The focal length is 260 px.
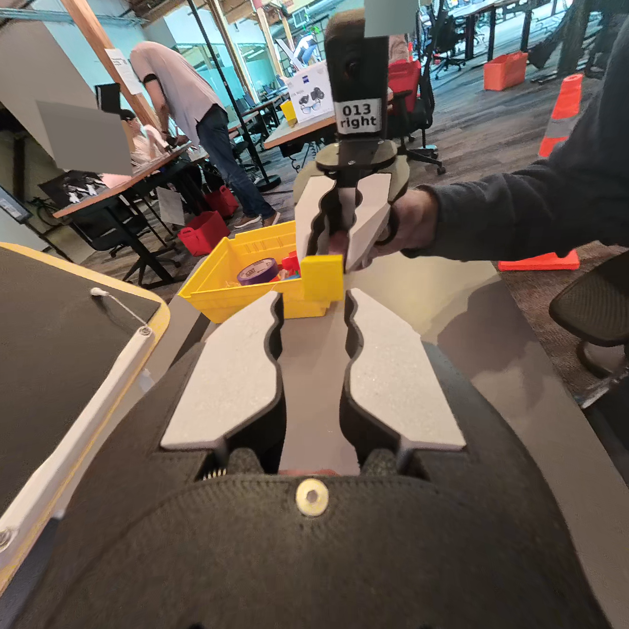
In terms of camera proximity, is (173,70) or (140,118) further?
(140,118)

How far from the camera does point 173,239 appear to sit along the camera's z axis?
11.502 ft

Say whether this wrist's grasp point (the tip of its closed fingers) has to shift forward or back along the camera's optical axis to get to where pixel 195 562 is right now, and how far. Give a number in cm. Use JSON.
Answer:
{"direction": "back", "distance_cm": 10.1}

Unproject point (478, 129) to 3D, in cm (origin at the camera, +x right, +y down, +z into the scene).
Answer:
(168.1, -189.6, 271.1)

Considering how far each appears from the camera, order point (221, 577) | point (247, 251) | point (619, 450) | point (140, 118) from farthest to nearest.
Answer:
point (140, 118) → point (247, 251) → point (619, 450) → point (221, 577)

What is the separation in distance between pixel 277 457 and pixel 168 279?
8.558 feet

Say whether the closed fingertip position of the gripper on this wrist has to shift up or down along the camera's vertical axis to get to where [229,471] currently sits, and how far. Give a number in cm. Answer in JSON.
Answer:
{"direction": "down", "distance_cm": 4.4}

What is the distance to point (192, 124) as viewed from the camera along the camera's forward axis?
7.064 ft

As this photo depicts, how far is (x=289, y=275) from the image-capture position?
0.584m

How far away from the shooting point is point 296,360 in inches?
17.19

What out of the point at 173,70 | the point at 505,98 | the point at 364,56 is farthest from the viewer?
the point at 505,98

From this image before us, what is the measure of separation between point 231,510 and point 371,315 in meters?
0.077

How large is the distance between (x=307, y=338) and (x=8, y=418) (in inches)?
13.68

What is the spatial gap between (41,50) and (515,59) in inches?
286.36

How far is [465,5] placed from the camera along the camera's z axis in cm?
466.9

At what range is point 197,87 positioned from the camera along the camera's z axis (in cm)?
201.6

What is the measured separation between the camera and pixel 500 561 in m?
0.042

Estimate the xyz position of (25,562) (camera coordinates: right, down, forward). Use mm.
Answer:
(-387, 331, 352)

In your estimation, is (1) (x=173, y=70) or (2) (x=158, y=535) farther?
(1) (x=173, y=70)

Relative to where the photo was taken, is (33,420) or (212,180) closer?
(33,420)

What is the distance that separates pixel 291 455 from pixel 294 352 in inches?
6.45

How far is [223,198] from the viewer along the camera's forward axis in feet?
10.548

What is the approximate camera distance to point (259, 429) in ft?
0.223

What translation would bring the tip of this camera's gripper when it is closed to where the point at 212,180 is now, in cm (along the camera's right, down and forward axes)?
(-132.2, -172.5, 326.3)

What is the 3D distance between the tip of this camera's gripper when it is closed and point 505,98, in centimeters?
446.8

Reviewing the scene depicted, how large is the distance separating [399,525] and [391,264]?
20.49 inches

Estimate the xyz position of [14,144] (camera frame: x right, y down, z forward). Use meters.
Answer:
(-5.433, -3.080, 4.785)
